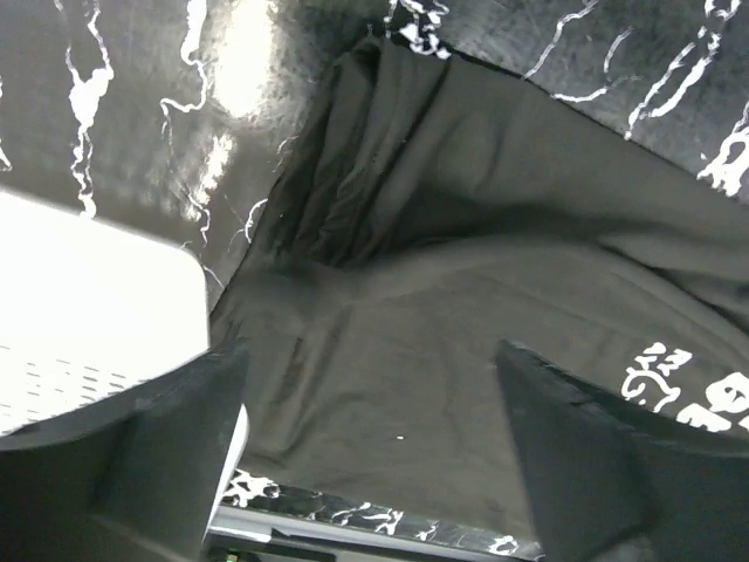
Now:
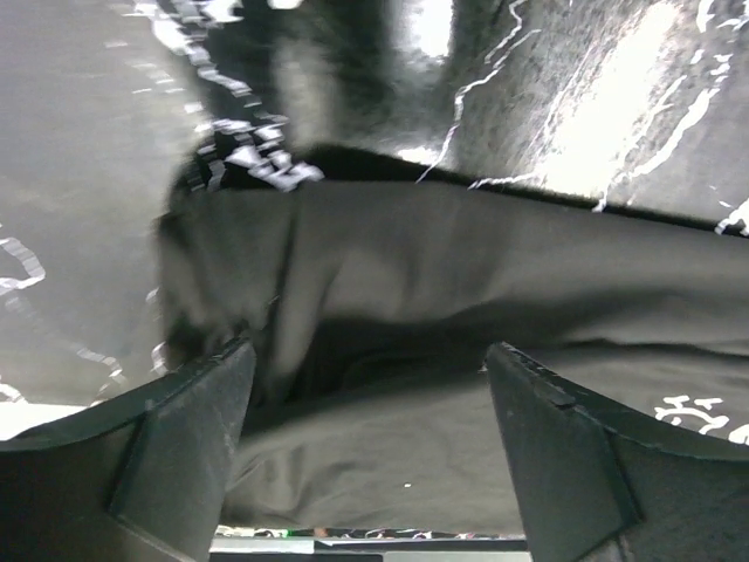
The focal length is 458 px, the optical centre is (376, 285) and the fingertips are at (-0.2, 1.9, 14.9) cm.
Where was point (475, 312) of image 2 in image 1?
[528, 206]
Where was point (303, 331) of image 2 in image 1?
[410, 183]
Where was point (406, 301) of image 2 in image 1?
[487, 179]
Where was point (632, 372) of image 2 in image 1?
[625, 299]
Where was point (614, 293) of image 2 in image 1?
[625, 212]
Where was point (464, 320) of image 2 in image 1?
[519, 211]
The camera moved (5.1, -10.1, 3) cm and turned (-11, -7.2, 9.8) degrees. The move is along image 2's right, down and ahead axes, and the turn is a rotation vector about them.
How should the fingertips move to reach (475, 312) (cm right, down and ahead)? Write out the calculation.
Match in image 1: (528, 206)
Lens distortion: small
Without the rotation = (528, 206) rotated by (11, 7.2, -9.8) degrees = (581, 71)
Disparity in y = 71 - 312 = -241 px
Pixels from centre = 71 - 285 = -214 px
Depth = (focal length × move down - pixels from centre × move ahead) / disparity = (458 × (-10.1) - (-214) × 3) / (-241) = (-4625.8 - (-642)) / (-241) = -3983.8 / (-241) = 16.5 cm
Right of the camera = (x - centre x) × depth / focal length = (475 - 376) × 16.5 / 458 = 3.6 cm
Down from the camera = (y - centre y) × depth / focal length = (312 - 285) × 16.5 / 458 = 1.0 cm
From the fingertips = (right, down, depth) - fingertips = (3.6, 1.0, 16.5) - (-0.2, 1.9, 14.9) = (3.8, -0.9, 1.6) cm
Is that point where the fingertips would close? no
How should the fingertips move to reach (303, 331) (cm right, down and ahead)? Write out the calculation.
Match in image 1: (410, 183)
Lens distortion: small
Without the rotation = (410, 183) rotated by (11, 7.2, -9.8) degrees = (445, 73)
Disparity in y = 73 - 331 = -258 px
Pixels from centre = 73 - 285 = -212 px
Depth = (focal length × move down - pixels from centre × move ahead) / disparity = (458 × (-10.1) - (-212) × 3) / (-258) = (-4625.8 - (-636)) / (-258) = -3989.8 / (-258) = 15.5 cm
Right of the camera = (x - centre x) × depth / focal length = (303 - 376) × 15.5 / 458 = -2.5 cm
Down from the camera = (y - centre y) × depth / focal length = (331 - 285) × 15.5 / 458 = 1.6 cm
From the fingertips = (right, down, depth) - fingertips = (-2.5, 1.6, 15.5) - (-0.2, 1.9, 14.9) = (-2.3, -0.3, 0.6) cm
Is that point where the fingertips would close? maybe
